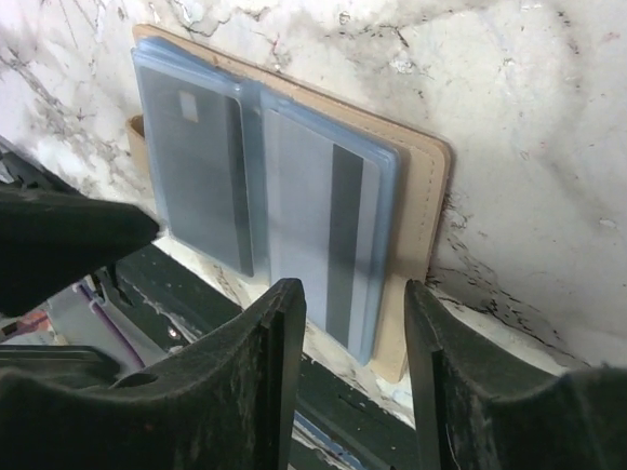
Q: What's the camera's distance to pixel [611, 150]? I need it in cm. Number only.
A: 9.5
Q: Out of pixel [490, 51] and pixel [388, 270], which one is the farther away?
A: pixel [388, 270]
Q: Work out how far pixel [611, 165] is from the camera's viewpoint. I need it in cm. Number only.
A: 9.6
